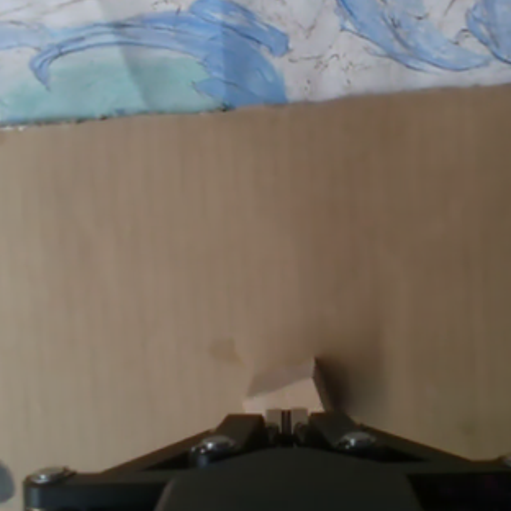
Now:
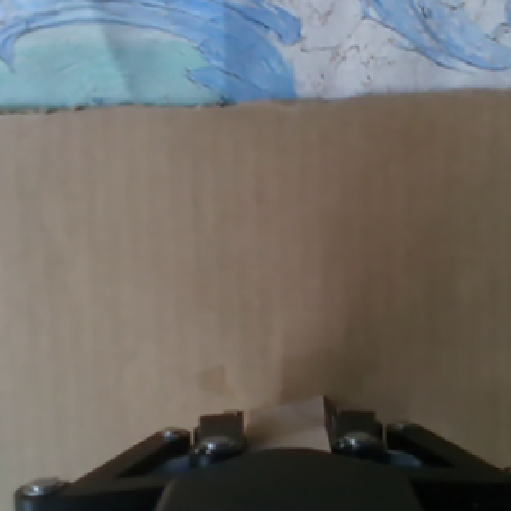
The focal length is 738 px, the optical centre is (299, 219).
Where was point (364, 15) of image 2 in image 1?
[342, 28]
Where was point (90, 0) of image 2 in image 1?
[110, 27]
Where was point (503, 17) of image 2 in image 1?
[463, 24]
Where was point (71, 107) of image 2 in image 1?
[97, 117]
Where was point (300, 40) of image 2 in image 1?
[288, 52]
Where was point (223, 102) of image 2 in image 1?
[224, 107]
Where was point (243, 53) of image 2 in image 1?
[239, 65]
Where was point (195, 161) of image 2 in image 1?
[201, 159]
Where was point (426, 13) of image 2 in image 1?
[396, 24]
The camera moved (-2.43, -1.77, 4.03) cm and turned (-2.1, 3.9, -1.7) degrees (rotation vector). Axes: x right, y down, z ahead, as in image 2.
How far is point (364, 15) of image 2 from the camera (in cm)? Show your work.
Same point in image 1: (342, 28)
Lens distortion: small
With the camera's turn undone = (342, 28) rotated by (2.1, -3.9, 1.7) degrees = (298, 0)
Shift in x = 298 - 364 = -66 px
Pixels from centre = 298 - 299 = -1 px
Depth = (focal length * move right - pixels from centre * move ahead) / shift = (738 * (-2.43) - (-1) * 4.03) / (-66) = (-1793.34 - (-4.03)) / (-66) = -1789.31 / (-66) = 27.1 cm
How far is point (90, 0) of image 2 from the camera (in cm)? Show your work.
Same point in image 1: (110, 27)
Lens distortion: small
With the camera's turn undone = (110, 27) rotated by (2.1, -3.9, 1.7) degrees = (60, -13)
Shift in x = 60 - 90 = -30 px
Pixels from centre = 60 - 299 = -239 px
Depth = (focal length * move right - pixels from centre * move ahead) / shift = (738 * (-2.43) - (-239) * 4.03) / (-30) = (-1793.34 - (-963.17)) / (-30) = -830.17 / (-30) = 27.7 cm
